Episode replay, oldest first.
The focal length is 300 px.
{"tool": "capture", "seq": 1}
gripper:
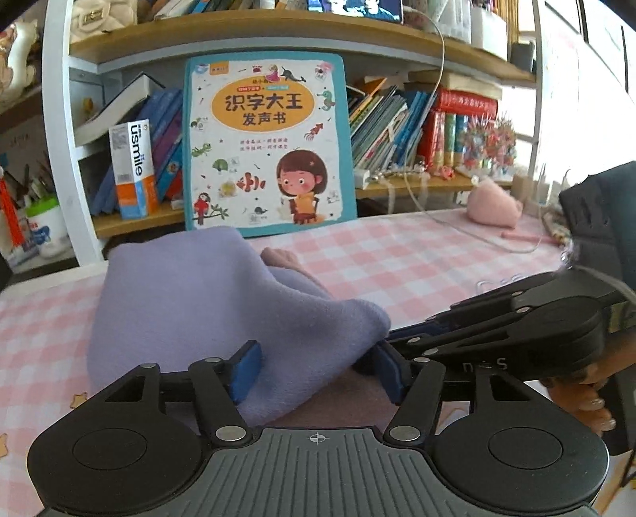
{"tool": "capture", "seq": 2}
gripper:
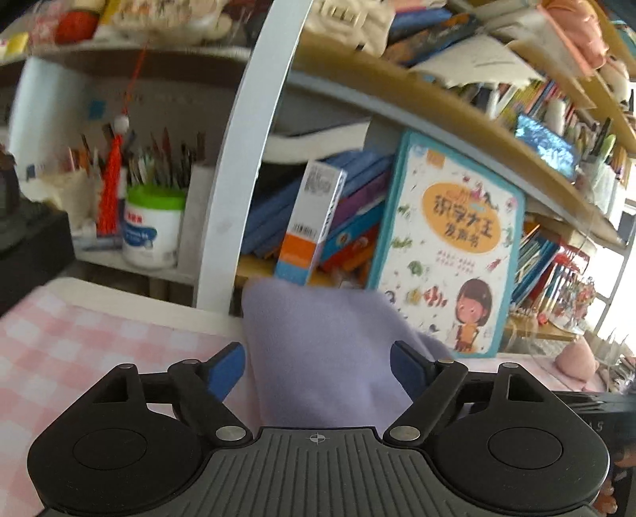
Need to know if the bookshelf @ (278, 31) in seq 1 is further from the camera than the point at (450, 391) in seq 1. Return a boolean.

true

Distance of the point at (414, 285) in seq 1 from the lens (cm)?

30.3

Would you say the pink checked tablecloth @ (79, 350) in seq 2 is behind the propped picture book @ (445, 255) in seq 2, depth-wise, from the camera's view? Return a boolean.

false

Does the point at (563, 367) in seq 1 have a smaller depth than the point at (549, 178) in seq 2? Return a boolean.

true

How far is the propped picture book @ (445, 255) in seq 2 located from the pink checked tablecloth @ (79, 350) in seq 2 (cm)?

42.7

